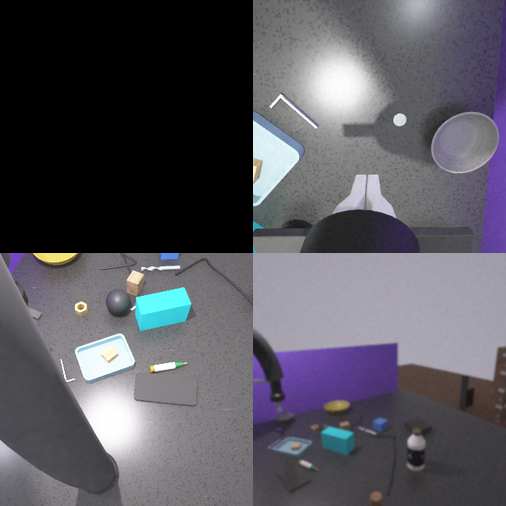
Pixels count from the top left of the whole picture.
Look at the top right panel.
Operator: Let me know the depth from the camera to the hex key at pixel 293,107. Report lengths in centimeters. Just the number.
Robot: 24.4
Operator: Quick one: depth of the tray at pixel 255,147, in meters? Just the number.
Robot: 0.265
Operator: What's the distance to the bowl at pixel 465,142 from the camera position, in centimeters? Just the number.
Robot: 27.8
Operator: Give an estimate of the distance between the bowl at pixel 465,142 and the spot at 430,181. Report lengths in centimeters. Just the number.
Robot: 8.9
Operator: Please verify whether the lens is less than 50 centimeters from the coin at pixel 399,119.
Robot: Yes
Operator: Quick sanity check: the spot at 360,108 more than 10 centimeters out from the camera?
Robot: Yes
